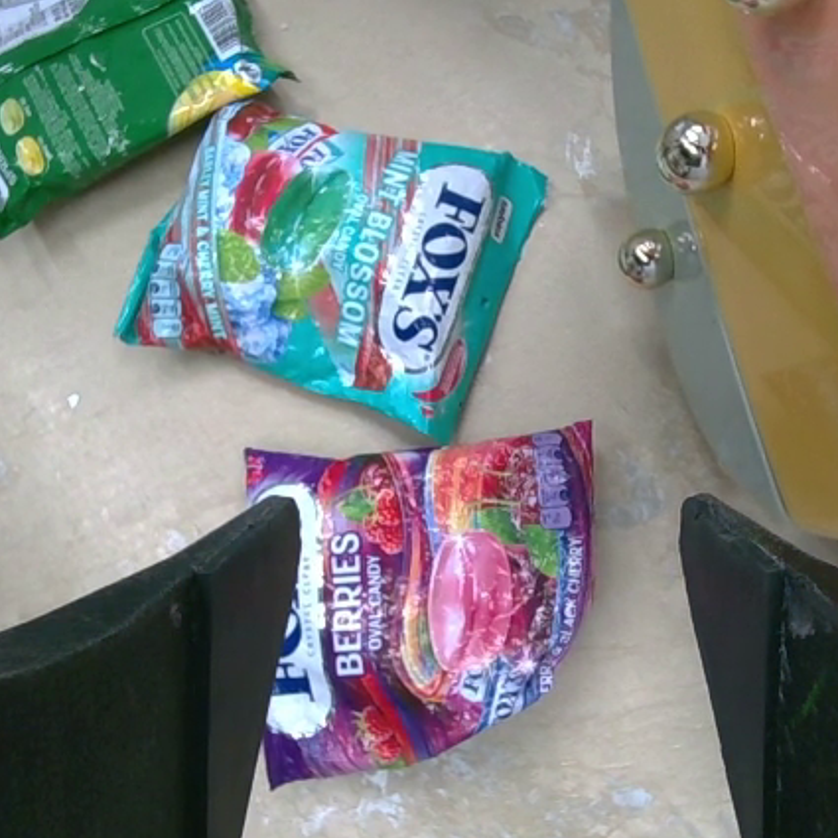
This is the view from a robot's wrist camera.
Is the green snack at (58,77) further left than the gripper is? Return a boolean.
Answer:
true
If the end effector travels 60cm straight along where it's pointed, does it stop short of the green snack at (58,77)? Return a boolean.
Answer:
false
